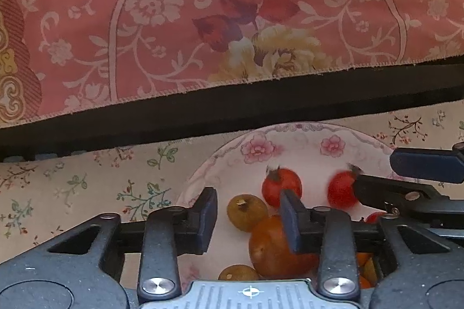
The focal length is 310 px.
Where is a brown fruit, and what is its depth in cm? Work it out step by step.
Pixel: (246, 213)
Edge pixels: (232, 223), (260, 198)
Size in pixels = √((260 − 232)² + (223 − 198)²) = 38 px
Actual size ≈ 2.5 cm
Depth = focal length × actual size ÷ size in pixels = 310 × 2.5 ÷ 38 = 20.4 cm
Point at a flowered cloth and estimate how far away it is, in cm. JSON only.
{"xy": [46, 188], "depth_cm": 23.1}
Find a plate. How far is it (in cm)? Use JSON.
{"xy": [292, 135], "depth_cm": 23.4}
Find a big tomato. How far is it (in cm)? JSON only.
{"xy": [276, 252], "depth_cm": 16.0}
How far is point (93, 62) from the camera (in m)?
0.218
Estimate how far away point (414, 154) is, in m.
0.162
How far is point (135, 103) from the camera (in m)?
0.241
